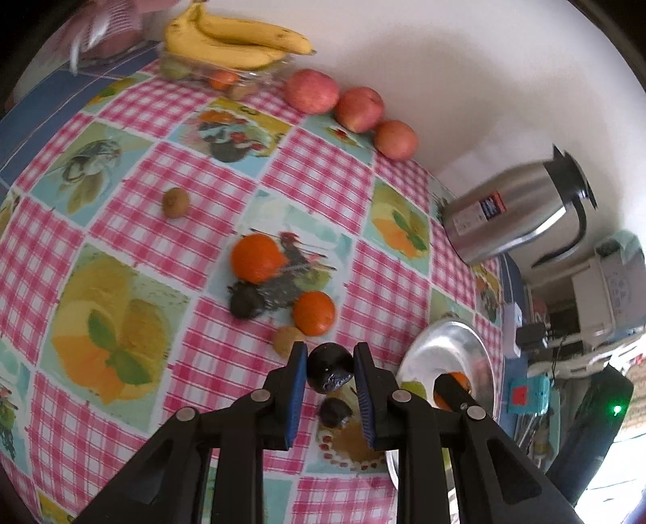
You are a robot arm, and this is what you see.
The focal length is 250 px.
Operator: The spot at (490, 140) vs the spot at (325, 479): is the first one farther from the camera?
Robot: Yes.
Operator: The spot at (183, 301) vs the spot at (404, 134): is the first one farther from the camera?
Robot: No.
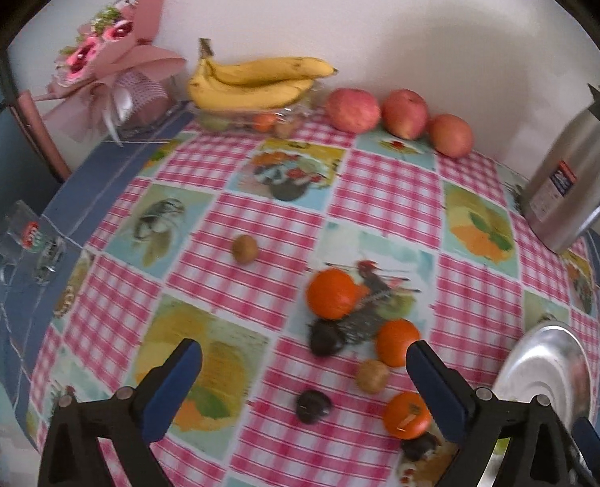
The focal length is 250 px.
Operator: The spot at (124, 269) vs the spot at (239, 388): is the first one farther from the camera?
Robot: Yes.
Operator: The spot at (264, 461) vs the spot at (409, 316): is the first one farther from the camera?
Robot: No.
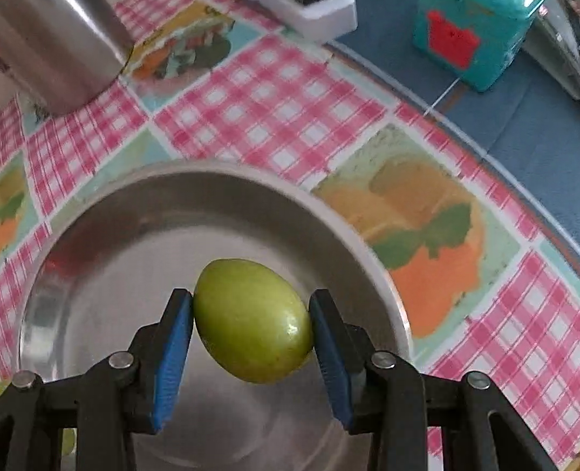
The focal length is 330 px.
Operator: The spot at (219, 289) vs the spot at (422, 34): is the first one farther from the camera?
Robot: No.
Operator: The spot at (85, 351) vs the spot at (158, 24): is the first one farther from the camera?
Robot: No.
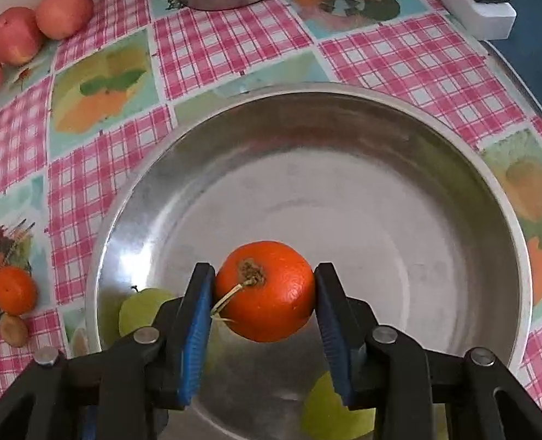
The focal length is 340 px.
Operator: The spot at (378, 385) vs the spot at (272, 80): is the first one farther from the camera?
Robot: No.
